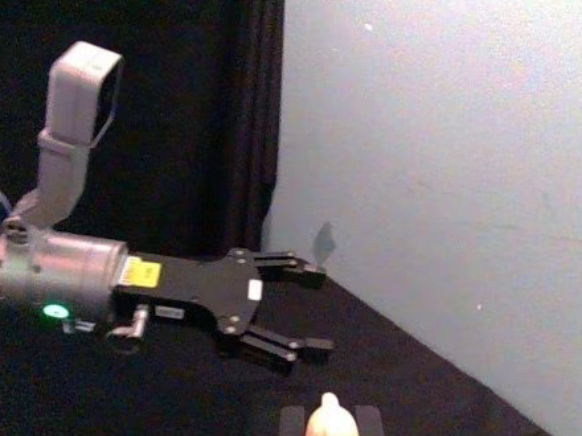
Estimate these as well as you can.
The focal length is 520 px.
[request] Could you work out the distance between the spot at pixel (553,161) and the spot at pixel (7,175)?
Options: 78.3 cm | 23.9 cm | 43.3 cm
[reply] 78.3 cm
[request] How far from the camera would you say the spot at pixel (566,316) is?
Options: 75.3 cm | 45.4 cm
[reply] 45.4 cm
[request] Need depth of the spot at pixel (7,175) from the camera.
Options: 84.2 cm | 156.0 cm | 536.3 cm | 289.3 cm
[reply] 84.2 cm
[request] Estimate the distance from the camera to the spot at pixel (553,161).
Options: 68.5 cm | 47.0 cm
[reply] 47.0 cm
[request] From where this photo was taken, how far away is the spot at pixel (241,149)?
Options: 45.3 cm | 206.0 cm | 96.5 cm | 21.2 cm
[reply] 96.5 cm
